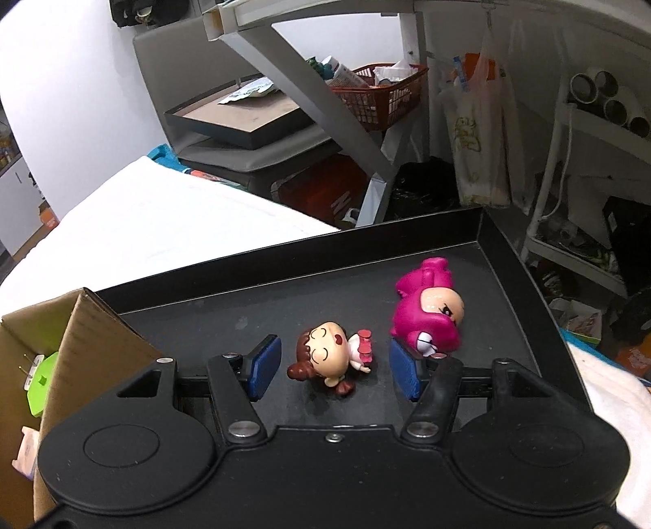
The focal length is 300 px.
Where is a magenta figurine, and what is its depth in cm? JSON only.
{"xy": [428, 315], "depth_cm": 14.2}
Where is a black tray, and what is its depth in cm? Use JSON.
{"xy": [202, 311], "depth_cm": 21.3}
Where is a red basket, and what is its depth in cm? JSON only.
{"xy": [376, 107], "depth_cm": 41.1}
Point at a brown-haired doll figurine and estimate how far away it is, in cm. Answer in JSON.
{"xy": [324, 351], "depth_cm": 13.9}
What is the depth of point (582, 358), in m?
0.129
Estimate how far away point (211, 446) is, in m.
0.048
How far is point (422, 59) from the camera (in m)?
0.486
